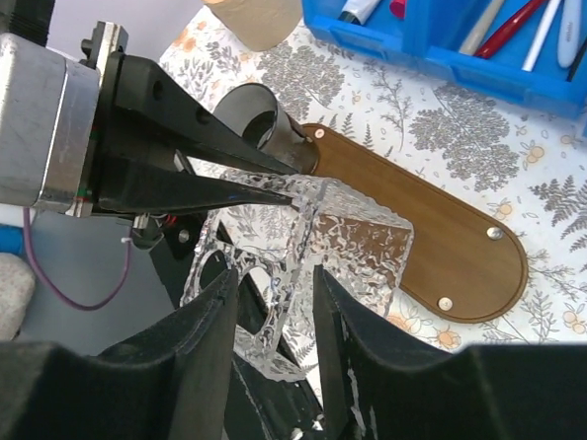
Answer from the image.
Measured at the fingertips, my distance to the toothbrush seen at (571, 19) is 396 millimetres.
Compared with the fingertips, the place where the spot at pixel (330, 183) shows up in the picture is higher.
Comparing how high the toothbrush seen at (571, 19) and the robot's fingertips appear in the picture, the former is higher.
